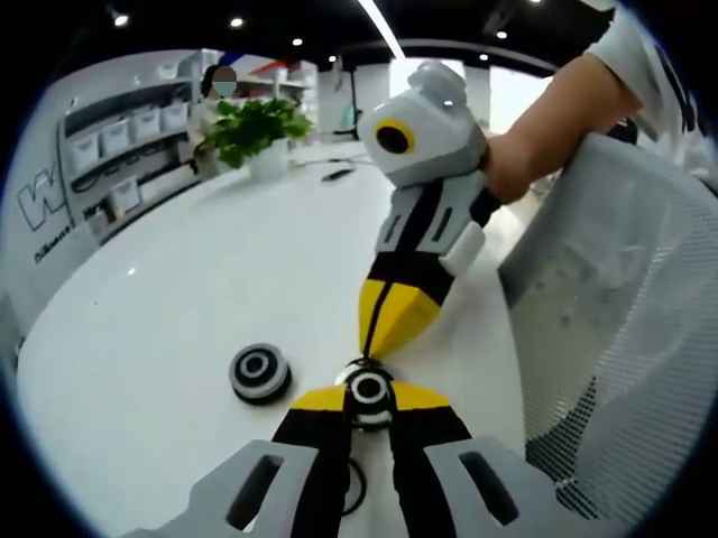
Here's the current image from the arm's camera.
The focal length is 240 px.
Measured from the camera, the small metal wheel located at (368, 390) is 12.5 cm away.
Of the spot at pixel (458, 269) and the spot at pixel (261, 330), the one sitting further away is the spot at pixel (261, 330).
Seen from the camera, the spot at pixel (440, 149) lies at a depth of 12.5 cm.
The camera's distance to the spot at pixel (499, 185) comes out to 15.6 cm.
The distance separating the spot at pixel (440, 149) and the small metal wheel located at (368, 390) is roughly 14.9 cm.
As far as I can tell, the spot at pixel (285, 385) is 13.4 cm from the camera.
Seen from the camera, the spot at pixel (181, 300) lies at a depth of 21.8 cm.
